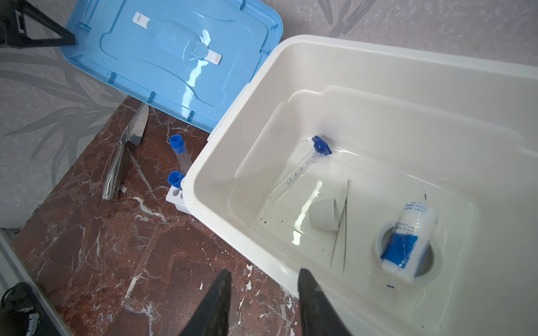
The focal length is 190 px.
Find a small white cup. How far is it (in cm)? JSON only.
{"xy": [324, 209], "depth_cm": 27.7}
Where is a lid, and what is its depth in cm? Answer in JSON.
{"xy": [180, 53], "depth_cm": 34.0}
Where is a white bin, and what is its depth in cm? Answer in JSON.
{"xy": [426, 121], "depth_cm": 22.2}
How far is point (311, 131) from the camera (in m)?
0.355
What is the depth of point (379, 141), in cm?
28.4
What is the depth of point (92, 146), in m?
0.540
